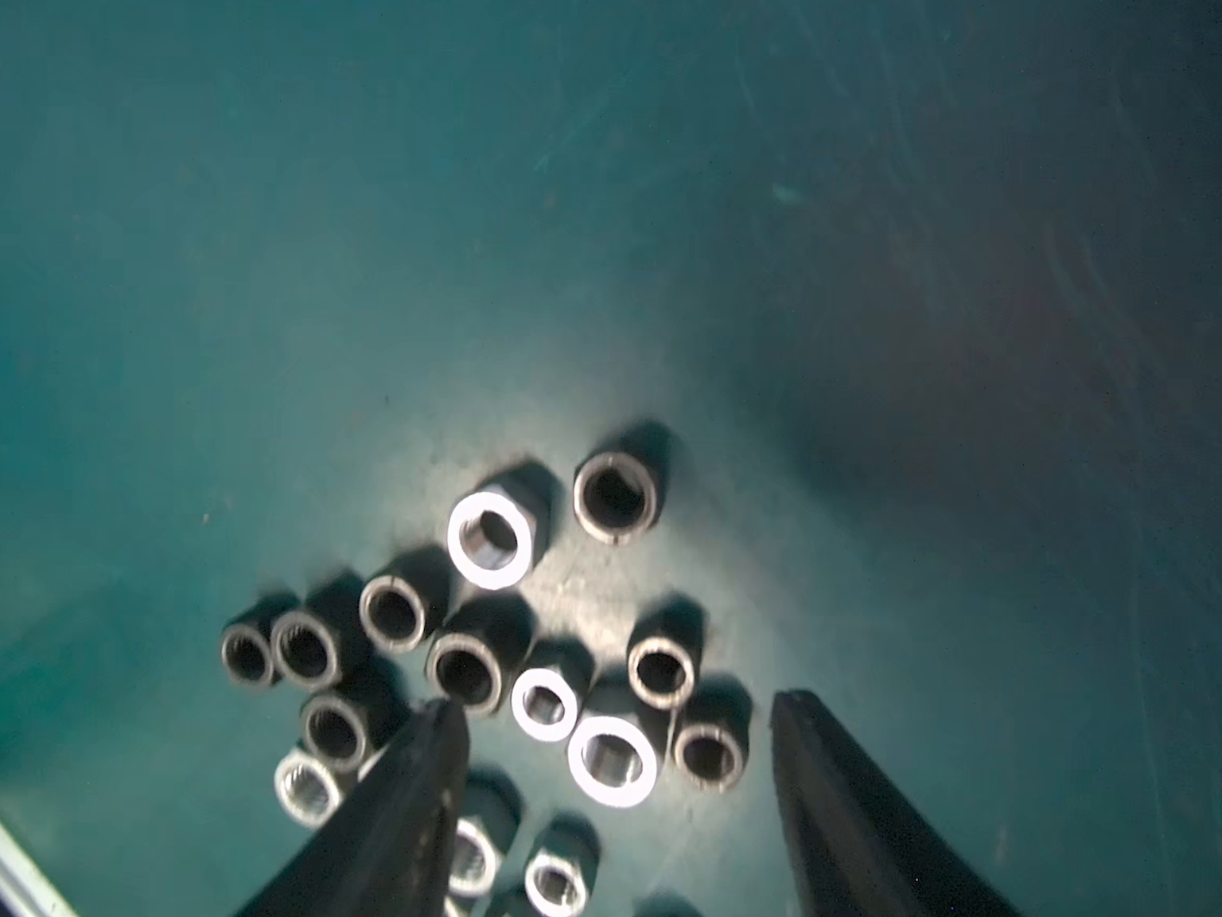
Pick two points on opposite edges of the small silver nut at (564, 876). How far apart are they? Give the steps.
Real size ≈ 1.9 cm
Edge pixels: (529, 859), (591, 890)
Size in the image = √((591 - 529)² + (890 - 859)²) = 69 px
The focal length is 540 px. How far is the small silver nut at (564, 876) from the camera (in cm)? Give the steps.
Distance = focal length × real size / size in the image = 540 × 1.9 / 69 = 14.9 cm
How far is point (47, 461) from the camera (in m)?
0.184
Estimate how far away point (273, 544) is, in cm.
16.7
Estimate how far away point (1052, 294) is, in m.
0.110
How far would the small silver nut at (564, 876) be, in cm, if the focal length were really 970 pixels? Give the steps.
Distance = focal length × real size / size in the image = 970 × 1.9 / 69 = 26.7 cm
